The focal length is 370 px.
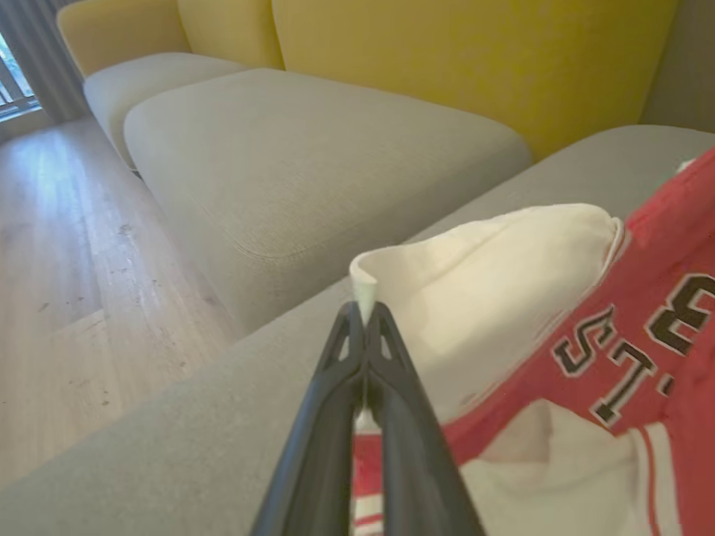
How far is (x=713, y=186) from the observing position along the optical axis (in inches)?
9.36

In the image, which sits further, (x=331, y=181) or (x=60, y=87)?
(x=60, y=87)

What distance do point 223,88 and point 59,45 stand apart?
2429 millimetres

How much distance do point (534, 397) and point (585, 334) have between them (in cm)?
6.2

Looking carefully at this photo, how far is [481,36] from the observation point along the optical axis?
2.265ft

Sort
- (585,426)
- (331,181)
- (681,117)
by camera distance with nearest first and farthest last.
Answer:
(585,426) < (331,181) < (681,117)

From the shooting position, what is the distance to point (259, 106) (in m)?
0.853

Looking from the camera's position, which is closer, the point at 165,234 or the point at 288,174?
the point at 288,174

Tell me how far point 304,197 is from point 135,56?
225.5 centimetres

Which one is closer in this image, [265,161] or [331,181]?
[331,181]

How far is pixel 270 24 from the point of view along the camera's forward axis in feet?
4.457

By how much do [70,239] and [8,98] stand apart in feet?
7.512

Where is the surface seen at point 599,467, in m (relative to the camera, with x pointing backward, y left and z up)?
(-0.177, -0.125, -0.103)

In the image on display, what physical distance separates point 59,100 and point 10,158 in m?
0.744

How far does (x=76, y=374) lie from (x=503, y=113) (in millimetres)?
1075

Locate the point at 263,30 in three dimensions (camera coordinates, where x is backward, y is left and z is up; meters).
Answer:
(-1.380, 0.352, 0.892)

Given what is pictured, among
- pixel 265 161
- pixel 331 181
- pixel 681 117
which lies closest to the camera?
pixel 331 181

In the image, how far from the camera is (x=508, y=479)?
18.2cm

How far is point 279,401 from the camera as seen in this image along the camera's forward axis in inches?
9.83

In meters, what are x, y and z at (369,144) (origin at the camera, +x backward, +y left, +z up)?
(-0.608, -0.020, 0.204)

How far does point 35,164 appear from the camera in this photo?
200.6 centimetres

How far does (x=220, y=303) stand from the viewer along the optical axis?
3.020 ft

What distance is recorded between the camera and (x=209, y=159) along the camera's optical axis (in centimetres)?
67.6
